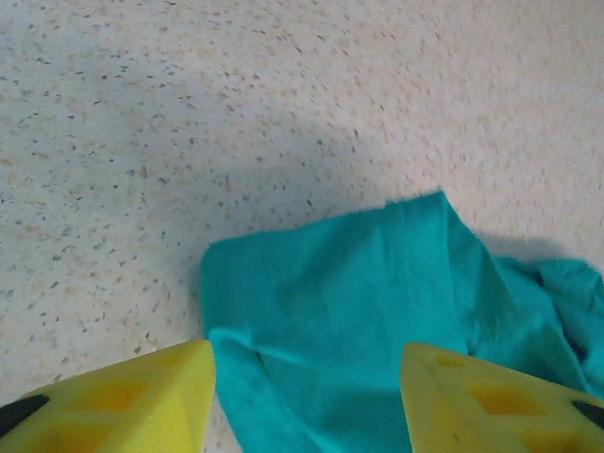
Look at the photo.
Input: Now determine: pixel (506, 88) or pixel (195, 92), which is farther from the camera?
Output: pixel (506, 88)
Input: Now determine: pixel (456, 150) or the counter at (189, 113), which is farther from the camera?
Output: pixel (456, 150)
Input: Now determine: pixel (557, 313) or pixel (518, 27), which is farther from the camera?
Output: pixel (518, 27)
